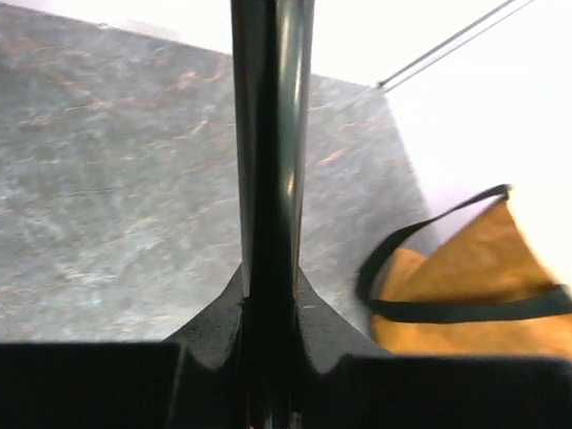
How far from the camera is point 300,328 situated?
0.086 metres

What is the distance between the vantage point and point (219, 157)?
1.622 ft

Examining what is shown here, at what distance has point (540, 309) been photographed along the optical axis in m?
0.421

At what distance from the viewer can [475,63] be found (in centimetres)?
77.7

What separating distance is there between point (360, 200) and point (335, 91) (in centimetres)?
20.7

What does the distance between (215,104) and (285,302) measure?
18.28 inches

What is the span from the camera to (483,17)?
2.438ft

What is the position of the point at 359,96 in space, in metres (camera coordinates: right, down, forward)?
(0.139, -0.223, 0.777)

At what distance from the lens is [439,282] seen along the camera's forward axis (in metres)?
0.503

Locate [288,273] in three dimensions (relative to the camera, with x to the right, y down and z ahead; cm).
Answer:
(0.1, 1.3, 8.8)

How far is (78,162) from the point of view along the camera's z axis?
0.376 meters

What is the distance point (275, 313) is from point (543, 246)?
0.467 metres

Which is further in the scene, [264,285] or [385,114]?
[385,114]

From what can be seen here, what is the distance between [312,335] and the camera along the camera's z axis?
0.081 meters

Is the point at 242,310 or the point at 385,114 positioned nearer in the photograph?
the point at 242,310

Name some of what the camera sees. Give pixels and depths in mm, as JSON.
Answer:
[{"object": "shaft", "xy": [272, 122], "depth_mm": 70}]

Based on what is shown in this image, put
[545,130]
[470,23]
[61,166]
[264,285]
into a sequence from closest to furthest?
[264,285]
[61,166]
[545,130]
[470,23]

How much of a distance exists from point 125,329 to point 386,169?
54.8 cm
